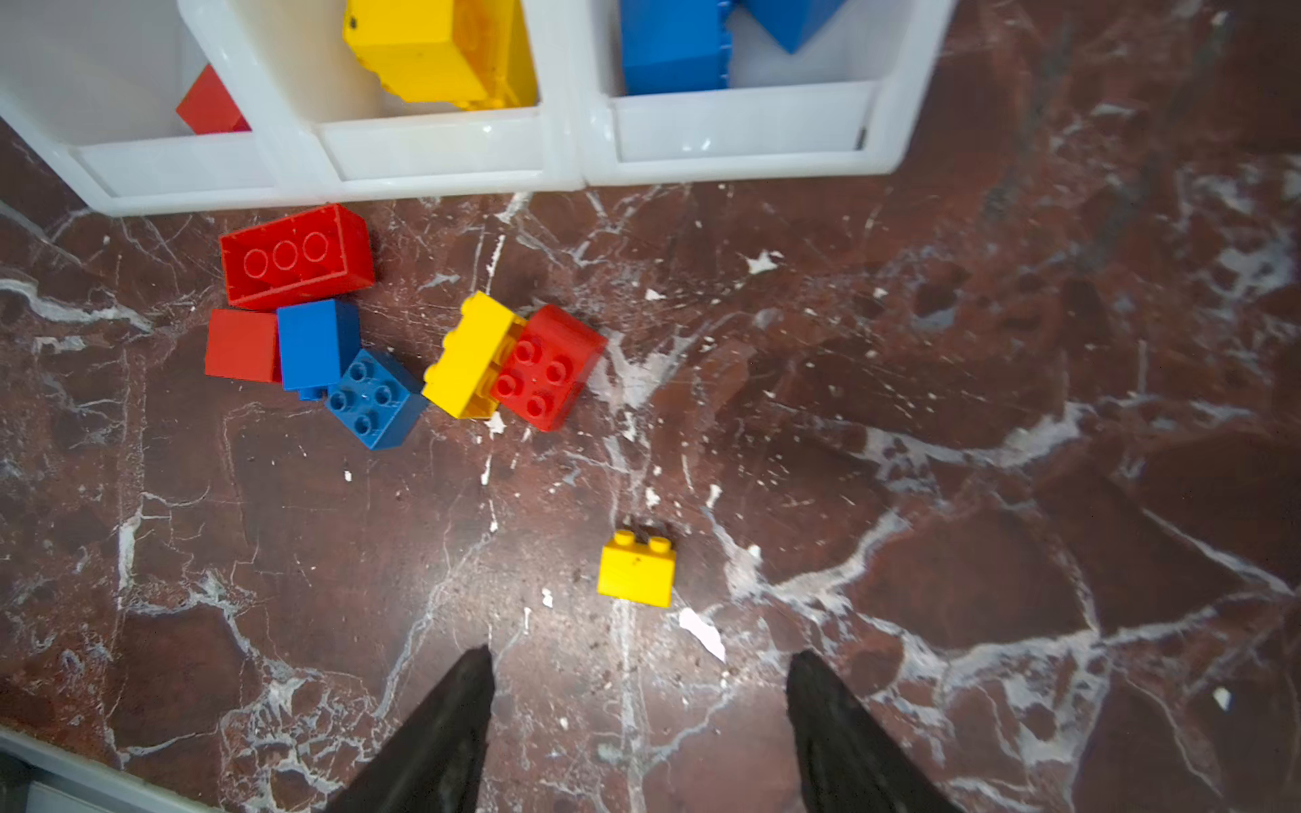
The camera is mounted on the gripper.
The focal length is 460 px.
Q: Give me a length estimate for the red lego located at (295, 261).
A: Roughly 7.0 cm at its longest.
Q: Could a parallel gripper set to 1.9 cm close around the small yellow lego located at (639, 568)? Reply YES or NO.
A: NO
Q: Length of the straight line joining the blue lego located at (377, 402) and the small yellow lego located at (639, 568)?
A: They're about 13.6 cm apart.
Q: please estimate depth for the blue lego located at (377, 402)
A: Approximately 20.7 cm.
